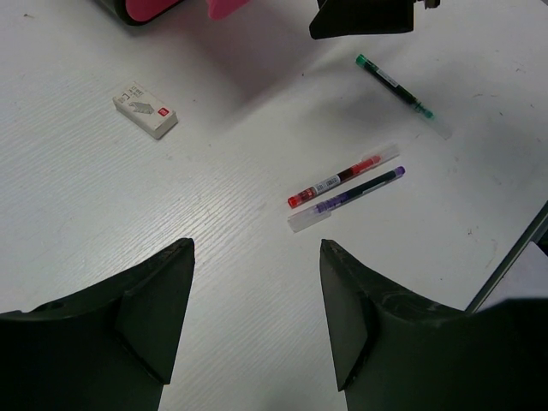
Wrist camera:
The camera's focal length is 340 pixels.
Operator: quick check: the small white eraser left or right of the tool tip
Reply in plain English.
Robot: Should be left.
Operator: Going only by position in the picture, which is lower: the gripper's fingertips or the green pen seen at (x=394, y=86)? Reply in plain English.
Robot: In the picture, the gripper's fingertips appear lower than the green pen seen at (x=394, y=86).
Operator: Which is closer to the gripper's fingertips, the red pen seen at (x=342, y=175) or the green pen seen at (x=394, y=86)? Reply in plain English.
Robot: The red pen is the nearer one.
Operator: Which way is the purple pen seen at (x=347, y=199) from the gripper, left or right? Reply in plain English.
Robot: Hmm, right.
